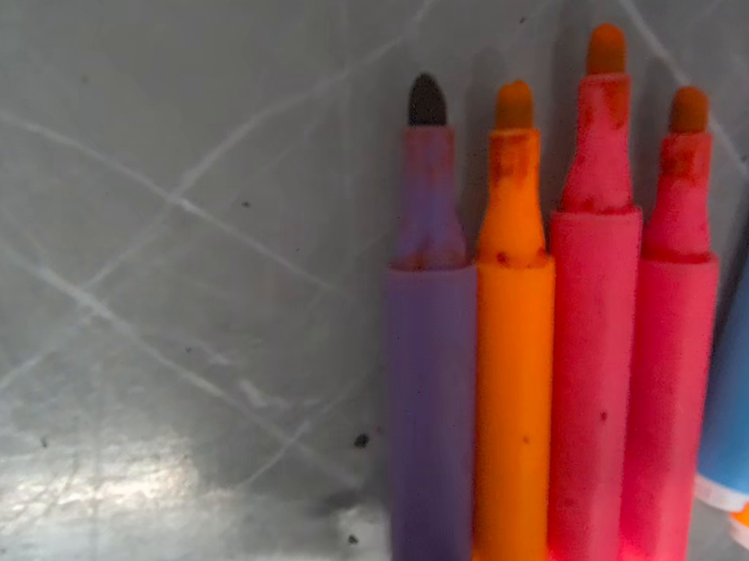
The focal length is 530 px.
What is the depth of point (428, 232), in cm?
8.0
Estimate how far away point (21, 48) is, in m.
0.073
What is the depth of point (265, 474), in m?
0.100
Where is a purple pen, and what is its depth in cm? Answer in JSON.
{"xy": [434, 278], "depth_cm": 8.0}
